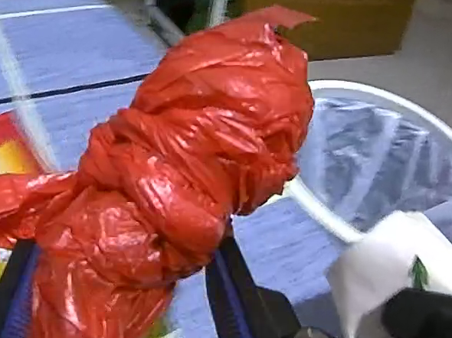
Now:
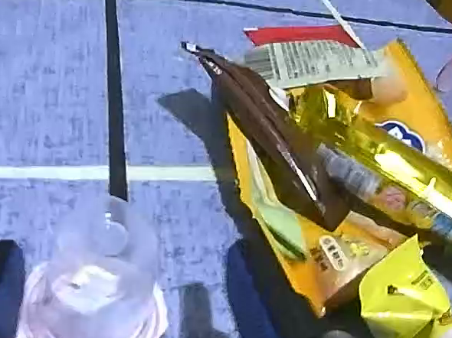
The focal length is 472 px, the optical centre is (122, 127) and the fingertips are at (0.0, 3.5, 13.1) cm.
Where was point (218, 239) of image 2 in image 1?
out of view
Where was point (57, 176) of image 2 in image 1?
out of view
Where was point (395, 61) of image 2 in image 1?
[7, 161]
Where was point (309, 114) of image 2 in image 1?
out of view
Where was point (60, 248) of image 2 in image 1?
out of view
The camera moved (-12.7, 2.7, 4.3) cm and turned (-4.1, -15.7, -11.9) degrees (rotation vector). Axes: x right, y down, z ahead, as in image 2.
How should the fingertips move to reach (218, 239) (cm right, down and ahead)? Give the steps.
In image 1: out of view, so can't triangulate
Estimated depth: about 16.3 cm
Right of the camera: about 3.4 cm
Down from the camera: about 4.0 cm
From the fingertips = (right, down, depth) - fingertips = (3.4, 4.0, 16.3) - (0.0, 3.5, 13.1) = (3.4, 0.5, 3.2) cm
Between the fingers? no
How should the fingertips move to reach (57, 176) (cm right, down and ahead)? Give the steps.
In image 1: out of view, so can't triangulate
Estimated depth: about 17.9 cm
Right of the camera = (x - centre x) * depth / focal length = (57 - 122) * 17.9 / 472 = -2.5 cm
Down from the camera = (y - centre y) * depth / focal length = (176 - 127) * 17.9 / 472 = 1.9 cm
From the fingertips = (right, down, depth) - fingertips = (-2.5, 1.9, 17.9) - (0.0, 3.5, 13.1) = (-2.5, -1.6, 4.8) cm
Between the fingers? no
